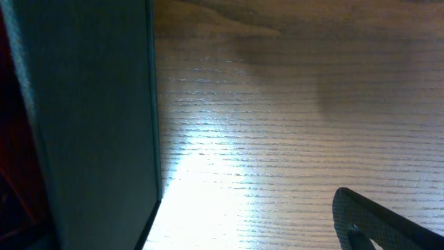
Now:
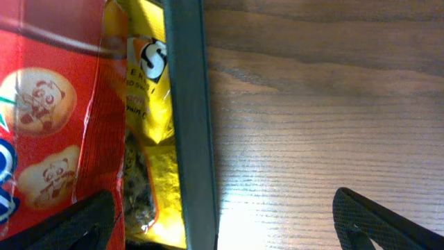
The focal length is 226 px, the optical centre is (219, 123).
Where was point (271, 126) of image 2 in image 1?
[270, 80]
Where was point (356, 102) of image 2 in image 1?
[380, 49]
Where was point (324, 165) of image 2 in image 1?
[332, 130]
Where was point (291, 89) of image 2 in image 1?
[297, 32]
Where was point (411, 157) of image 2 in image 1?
[439, 120]
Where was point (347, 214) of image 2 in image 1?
on the gripper
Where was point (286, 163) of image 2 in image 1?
[287, 127]
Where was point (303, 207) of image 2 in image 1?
[304, 179]
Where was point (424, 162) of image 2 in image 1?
out of view
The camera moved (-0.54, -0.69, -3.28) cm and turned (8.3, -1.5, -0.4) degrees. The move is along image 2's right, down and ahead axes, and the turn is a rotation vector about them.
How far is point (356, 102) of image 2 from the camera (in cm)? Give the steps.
Match in image 1: (380, 49)
Lens distortion: small
With the camera's turn undone = (380, 49) rotated by (-8.3, 1.5, 0.4) degrees = (384, 84)
Shift in x = 384 - 356 = 28 px
Pixels from centre = 384 - 219 = 165 px
Depth = (focal length * move right - pixels from centre * move ahead) / shift = (226 * (-0.54) - 165 * (-3.28)) / 28 = (-122.04 - (-541.2)) / 28 = 419.16 / 28 = 15.0 cm
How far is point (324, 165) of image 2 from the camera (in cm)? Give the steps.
Match in image 1: (332, 130)
Lens distortion: small
With the camera's turn undone = (332, 130) rotated by (-8.3, 1.5, 0.4) degrees = (341, 164)
Shift in x = 341 - 324 = 17 px
Pixels from centre = 341 - 219 = 122 px
Depth = (focal length * move right - pixels from centre * move ahead) / shift = (226 * (-0.54) - 122 * (-3.28)) / 17 = (-122.04 - (-400.16)) / 17 = 278.12 / 17 = 16.4 cm
